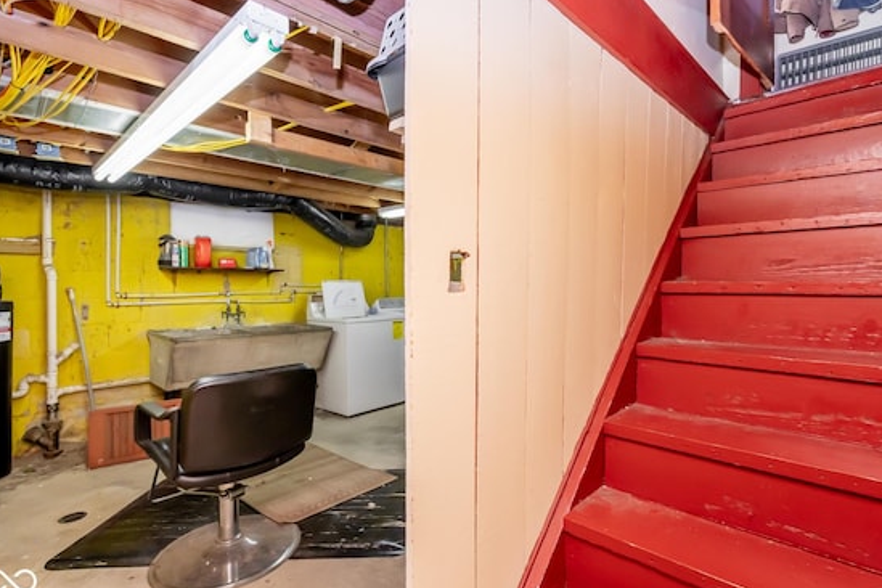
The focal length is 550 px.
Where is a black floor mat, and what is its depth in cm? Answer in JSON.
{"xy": [193, 511], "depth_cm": 252.9}
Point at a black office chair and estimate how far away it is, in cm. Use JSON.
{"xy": [220, 460], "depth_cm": 199.6}
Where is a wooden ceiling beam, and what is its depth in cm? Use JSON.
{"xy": [241, 108], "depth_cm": 235.9}
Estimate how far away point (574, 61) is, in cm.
143.1
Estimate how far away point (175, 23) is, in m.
1.79
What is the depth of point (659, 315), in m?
1.72
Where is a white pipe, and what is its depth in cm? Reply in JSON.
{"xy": [50, 298], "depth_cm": 326.7}
